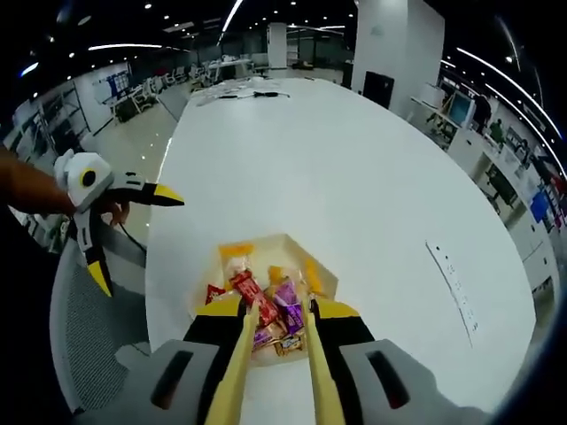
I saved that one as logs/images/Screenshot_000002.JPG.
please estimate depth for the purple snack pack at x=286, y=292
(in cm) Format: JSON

{"answer_cm": 24.5}

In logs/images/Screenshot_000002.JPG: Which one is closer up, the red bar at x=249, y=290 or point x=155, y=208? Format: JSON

{"answer": "red bar at x=249, y=290"}

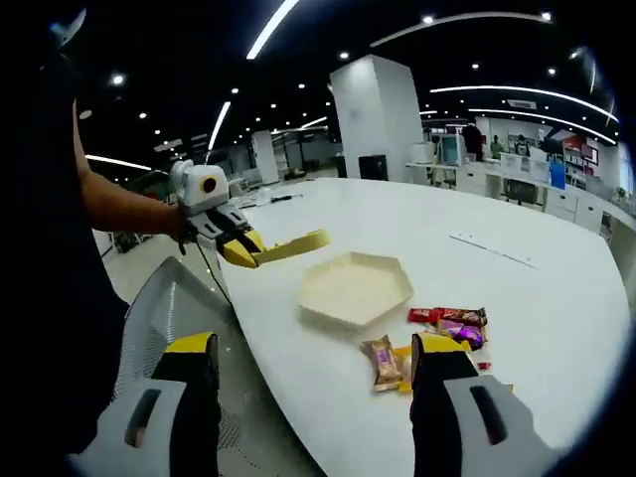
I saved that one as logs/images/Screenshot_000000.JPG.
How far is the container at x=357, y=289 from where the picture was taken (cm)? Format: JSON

{"answer_cm": 39.4}

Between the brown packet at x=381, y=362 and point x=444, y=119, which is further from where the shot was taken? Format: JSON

{"answer": "point x=444, y=119"}

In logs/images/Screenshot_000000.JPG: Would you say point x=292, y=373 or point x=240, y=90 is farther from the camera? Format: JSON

{"answer": "point x=240, y=90"}

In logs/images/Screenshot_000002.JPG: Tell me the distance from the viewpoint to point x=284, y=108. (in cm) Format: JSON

{"answer_cm": 75.5}

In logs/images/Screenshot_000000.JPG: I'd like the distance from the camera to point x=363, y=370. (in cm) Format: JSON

{"answer_cm": 23.7}

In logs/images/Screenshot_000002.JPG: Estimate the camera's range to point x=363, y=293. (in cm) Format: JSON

{"answer_cm": 26.9}

